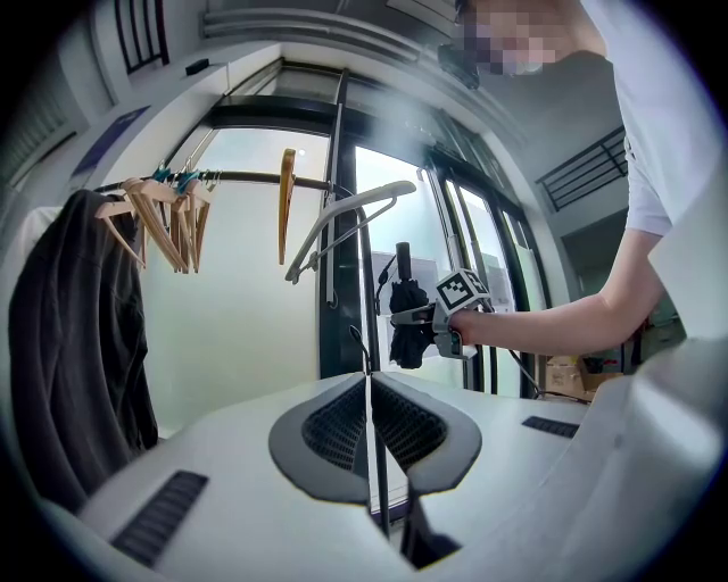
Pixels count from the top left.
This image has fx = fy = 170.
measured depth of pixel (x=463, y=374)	82.5 cm.
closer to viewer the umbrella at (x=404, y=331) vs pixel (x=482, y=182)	The umbrella at (x=404, y=331).
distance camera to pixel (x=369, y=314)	39.1 cm.
